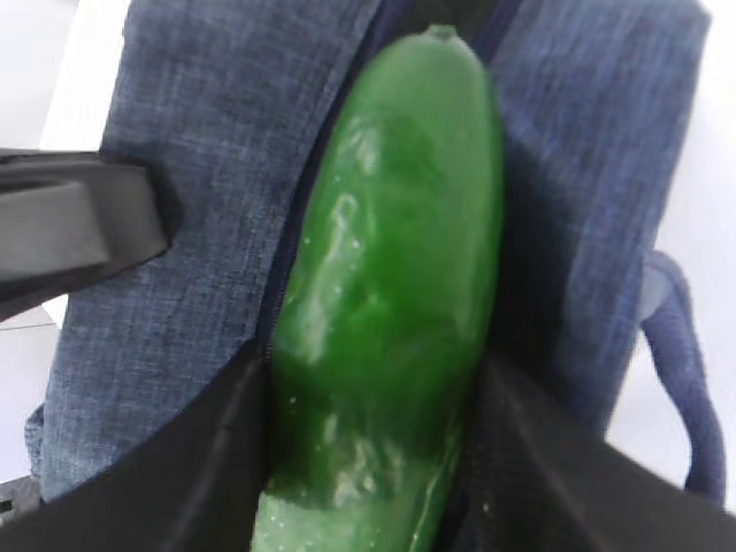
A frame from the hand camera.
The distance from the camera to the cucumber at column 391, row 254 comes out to 85 mm.
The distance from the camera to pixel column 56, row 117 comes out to 577 mm.
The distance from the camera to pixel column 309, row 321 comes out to 91 mm.
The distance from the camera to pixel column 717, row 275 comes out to 247 mm.
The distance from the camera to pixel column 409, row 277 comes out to 86 mm.
